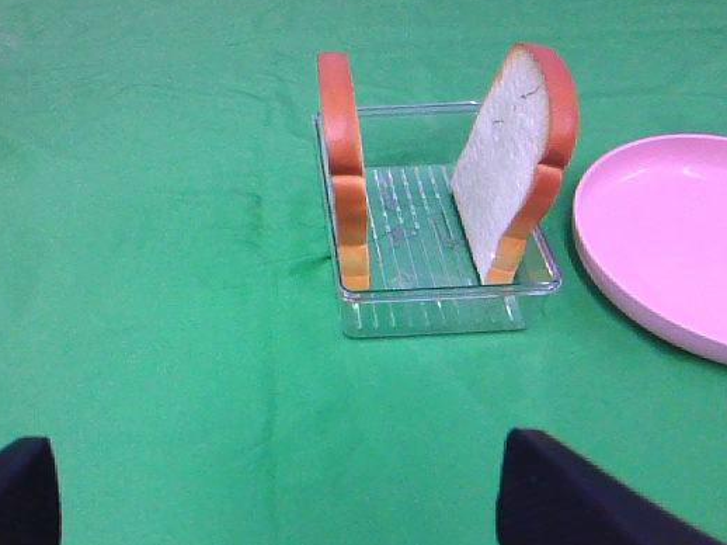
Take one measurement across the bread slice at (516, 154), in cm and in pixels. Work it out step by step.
True size ≈ 13.8 cm
Edges: (472, 258), (559, 57)
Size in pixels = √((559 - 472)² + (258 - 57)²) = 219 px
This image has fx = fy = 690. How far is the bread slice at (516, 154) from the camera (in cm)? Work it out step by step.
Depth = focal length × true size / size in pixels = 690 × 13.8 / 219 = 43.5 cm
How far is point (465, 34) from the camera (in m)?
0.690
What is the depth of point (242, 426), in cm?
40.5
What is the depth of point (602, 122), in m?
0.592
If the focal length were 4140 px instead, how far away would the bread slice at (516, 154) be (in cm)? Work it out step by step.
Depth = focal length × true size / size in pixels = 4140 × 13.8 / 219 = 260.9 cm
